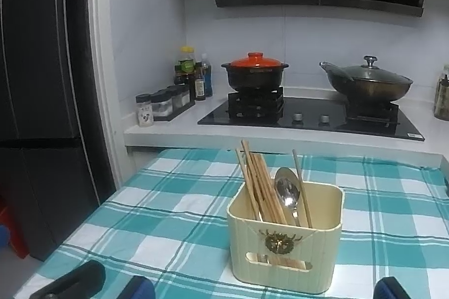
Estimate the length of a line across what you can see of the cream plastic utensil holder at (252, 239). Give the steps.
True span ≈ 15.1 cm
Opposite edges: (229, 228), (339, 241)
Apparent span = √((339 − 229)² + (241 − 228)²) = 111 px
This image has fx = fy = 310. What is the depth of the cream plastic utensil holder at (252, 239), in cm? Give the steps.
Depth = focal length × true span / apparent span = 310 × 15.1 / 111 = 42.2 cm
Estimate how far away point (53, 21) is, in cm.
72.9
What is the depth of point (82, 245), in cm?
53.0
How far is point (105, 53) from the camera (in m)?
0.783
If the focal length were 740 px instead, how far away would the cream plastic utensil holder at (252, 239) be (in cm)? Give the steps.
Depth = focal length × true span / apparent span = 740 × 15.1 / 111 = 100.7 cm
